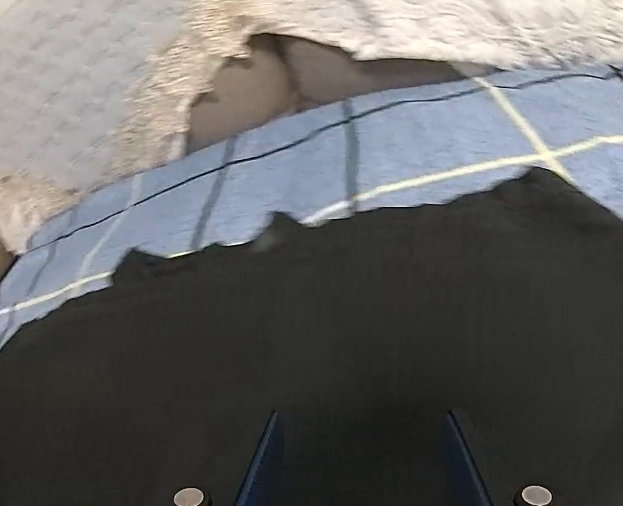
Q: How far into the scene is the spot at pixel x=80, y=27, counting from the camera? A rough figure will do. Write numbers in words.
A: Fifty centimetres
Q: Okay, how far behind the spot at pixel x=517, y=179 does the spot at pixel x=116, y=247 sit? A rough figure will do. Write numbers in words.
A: Twenty-two centimetres
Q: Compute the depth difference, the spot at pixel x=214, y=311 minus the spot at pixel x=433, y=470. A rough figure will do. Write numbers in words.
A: Fourteen centimetres
